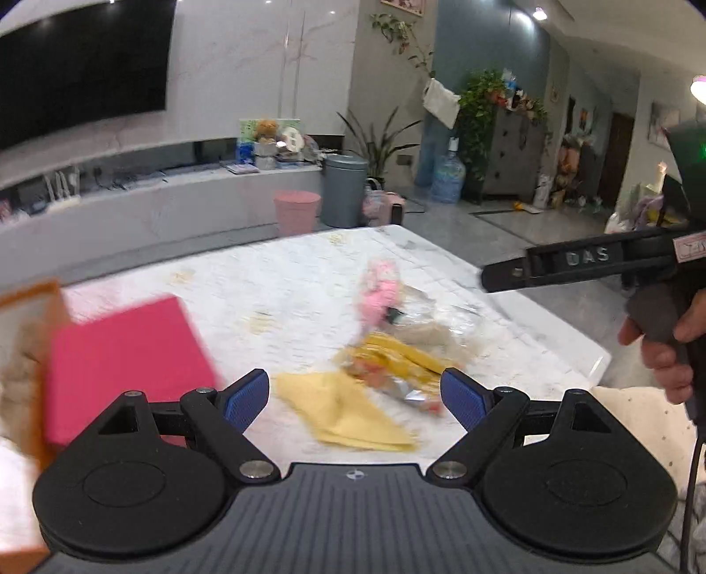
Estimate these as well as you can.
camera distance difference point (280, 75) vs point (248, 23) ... 0.29 metres
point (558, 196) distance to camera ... 3.57 metres
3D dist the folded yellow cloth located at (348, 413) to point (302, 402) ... 0.04 metres
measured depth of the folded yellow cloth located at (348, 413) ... 0.28 metres
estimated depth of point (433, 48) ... 1.96 metres
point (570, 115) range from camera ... 3.51 metres
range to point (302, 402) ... 0.29 metres
